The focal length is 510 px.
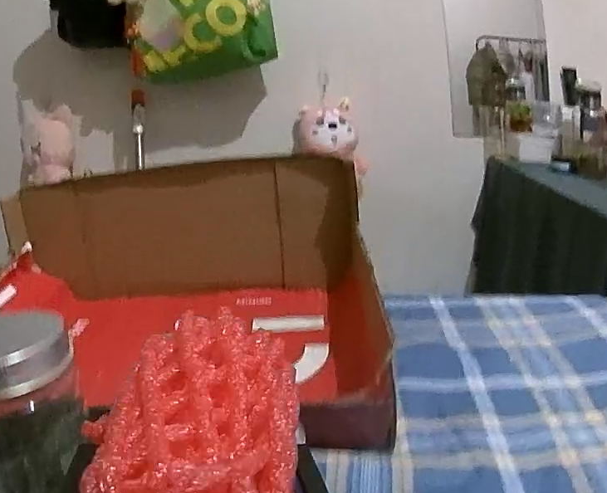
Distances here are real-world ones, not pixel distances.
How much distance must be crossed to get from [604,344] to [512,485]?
20.8 cm

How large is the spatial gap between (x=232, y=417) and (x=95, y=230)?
0.47m

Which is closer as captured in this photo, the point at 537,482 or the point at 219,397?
the point at 219,397

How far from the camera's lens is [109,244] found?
52.1cm

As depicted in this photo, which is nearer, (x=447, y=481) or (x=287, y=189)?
(x=447, y=481)

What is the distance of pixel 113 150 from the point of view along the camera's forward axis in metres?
1.35

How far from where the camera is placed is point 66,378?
177 millimetres

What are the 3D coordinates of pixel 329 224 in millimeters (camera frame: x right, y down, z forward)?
(26, -22, 515)

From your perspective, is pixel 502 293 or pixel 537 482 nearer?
pixel 537 482

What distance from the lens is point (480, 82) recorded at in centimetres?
127.7

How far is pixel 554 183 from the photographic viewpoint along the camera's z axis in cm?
97.0

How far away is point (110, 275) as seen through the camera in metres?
0.53

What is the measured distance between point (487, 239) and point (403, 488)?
3.787ft

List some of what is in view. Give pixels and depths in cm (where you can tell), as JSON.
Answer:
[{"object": "blue plaid tablecloth", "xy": [568, 431], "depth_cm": 29.5}, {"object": "red foam net", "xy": [194, 464]}]

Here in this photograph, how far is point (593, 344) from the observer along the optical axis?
1.305 feet

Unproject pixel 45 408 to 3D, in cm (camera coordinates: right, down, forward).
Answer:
(-9.5, 5.9, 16.6)

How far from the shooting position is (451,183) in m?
1.35

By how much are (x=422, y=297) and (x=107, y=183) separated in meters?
0.34
